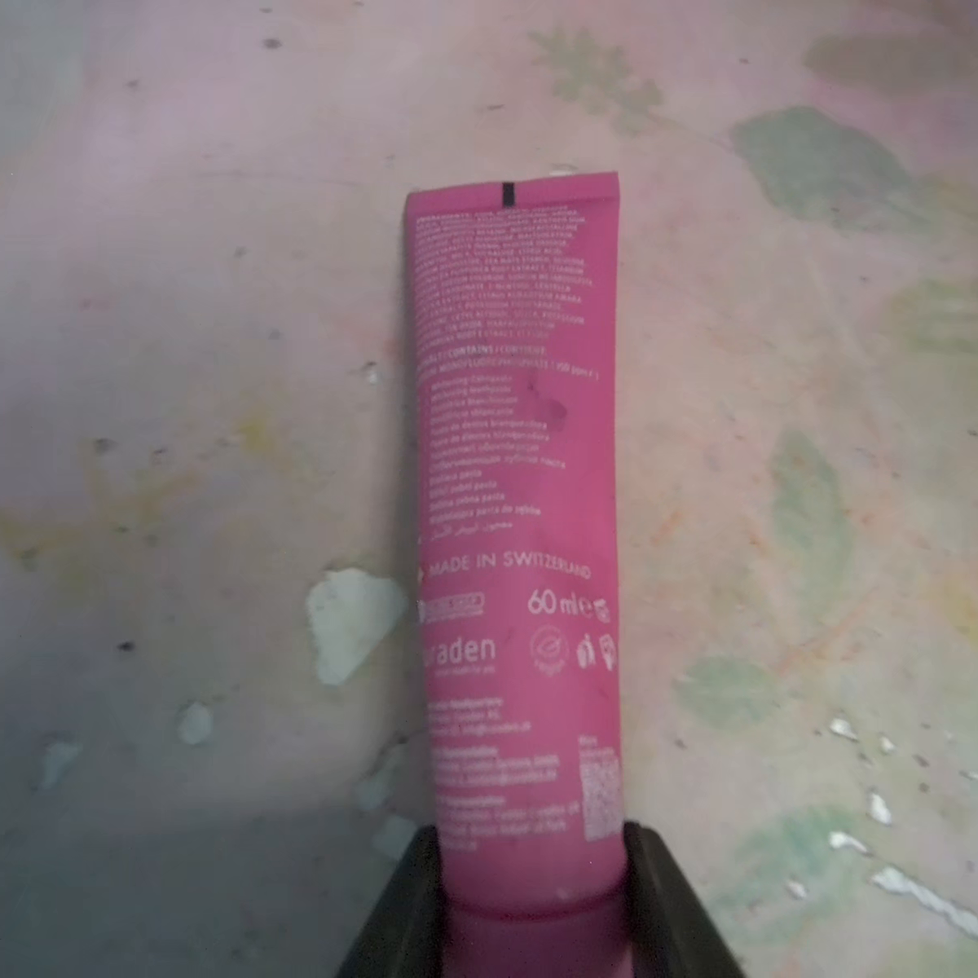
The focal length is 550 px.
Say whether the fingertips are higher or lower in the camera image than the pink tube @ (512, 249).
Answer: The fingertips are lower in the camera image.
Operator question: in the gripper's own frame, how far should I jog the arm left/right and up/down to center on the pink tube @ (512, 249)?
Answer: It's 0.5 cm to the left and 8.3 cm up.
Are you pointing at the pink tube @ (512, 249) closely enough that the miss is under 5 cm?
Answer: No.
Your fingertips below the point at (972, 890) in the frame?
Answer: No.
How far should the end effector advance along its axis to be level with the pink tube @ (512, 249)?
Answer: 5.6 cm from the fingertips.
